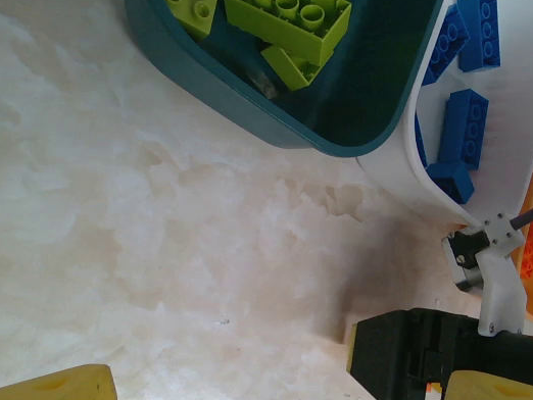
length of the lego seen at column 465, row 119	2.4 inches
